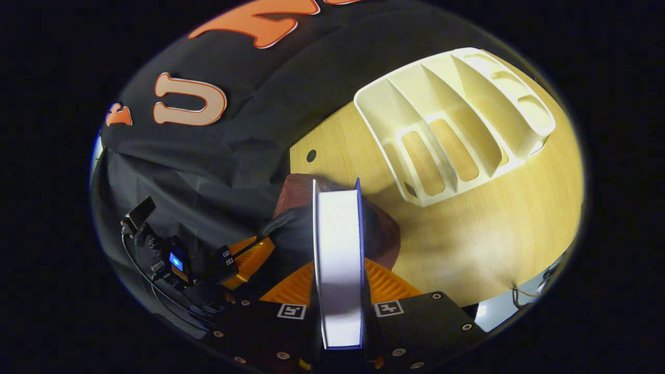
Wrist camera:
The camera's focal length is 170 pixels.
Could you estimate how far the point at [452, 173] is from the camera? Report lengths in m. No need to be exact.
0.29 m

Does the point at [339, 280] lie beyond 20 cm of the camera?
no

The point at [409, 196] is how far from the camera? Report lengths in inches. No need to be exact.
10 in

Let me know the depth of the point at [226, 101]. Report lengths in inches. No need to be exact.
14 in

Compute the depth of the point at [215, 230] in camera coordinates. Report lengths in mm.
737 mm

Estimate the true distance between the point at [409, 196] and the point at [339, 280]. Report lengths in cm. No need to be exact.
21 cm

